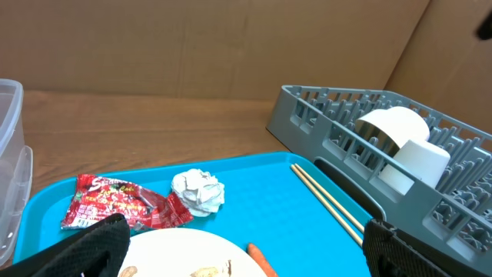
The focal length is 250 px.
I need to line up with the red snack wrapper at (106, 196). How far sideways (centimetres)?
left by 15.8 centimetres
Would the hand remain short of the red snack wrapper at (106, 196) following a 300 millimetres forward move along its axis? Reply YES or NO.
NO
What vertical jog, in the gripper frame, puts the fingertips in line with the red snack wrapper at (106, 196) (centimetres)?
down by 10.9 centimetres
